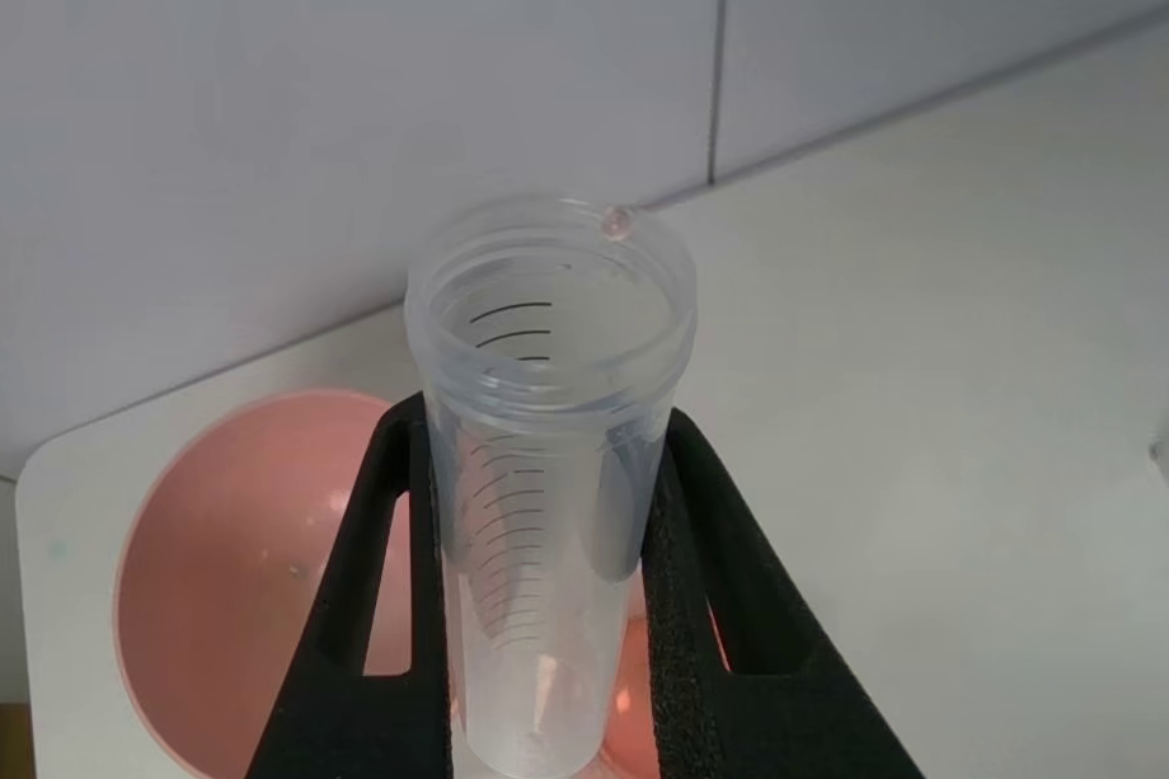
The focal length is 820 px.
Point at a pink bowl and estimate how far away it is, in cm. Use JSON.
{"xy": [238, 519], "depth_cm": 35.0}
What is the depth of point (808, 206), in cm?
37.3
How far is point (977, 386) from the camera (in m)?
0.334
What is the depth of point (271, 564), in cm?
36.5
